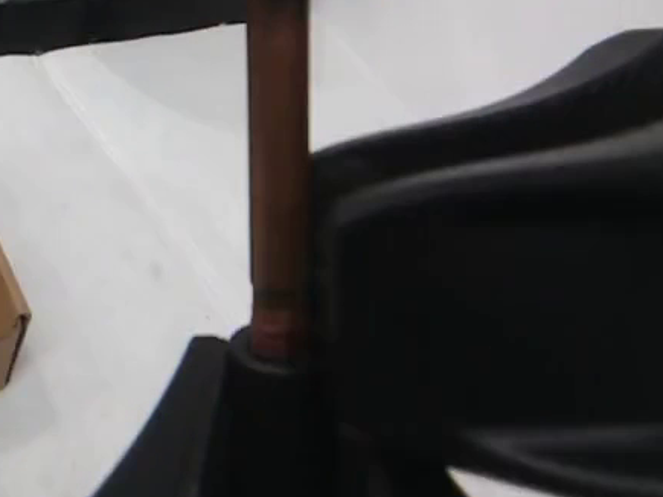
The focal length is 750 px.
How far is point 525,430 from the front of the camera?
0.279ft

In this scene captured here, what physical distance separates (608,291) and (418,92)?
21.60 inches

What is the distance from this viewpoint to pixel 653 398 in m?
0.09

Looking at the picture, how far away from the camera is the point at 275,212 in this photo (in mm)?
94

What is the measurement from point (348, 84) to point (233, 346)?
0.56 m

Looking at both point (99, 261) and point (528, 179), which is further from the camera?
point (99, 261)

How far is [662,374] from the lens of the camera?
0.09m

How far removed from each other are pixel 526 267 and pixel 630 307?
0.01 metres

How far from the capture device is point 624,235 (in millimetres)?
82

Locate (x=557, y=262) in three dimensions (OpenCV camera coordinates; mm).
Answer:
(24, 1, 84)

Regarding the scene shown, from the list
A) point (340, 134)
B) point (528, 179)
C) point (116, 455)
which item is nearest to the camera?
point (528, 179)

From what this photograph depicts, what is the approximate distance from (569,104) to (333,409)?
0.05 metres

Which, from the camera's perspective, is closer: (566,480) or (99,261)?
(566,480)

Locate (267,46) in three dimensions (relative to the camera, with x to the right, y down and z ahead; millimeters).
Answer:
(-7, -24, 87)

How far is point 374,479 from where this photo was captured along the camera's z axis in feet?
0.29

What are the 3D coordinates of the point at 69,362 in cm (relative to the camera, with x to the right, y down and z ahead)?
(-12.2, 5.3, 34.9)

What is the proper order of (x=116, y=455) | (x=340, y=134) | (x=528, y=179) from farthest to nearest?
(x=340, y=134) > (x=116, y=455) > (x=528, y=179)

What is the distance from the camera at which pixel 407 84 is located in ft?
2.04

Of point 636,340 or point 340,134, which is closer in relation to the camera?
point 636,340

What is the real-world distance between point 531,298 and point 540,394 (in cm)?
1.0

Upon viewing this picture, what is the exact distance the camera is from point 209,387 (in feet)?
0.33

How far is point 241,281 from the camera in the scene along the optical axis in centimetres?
43.6

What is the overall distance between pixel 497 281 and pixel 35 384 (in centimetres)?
29.6
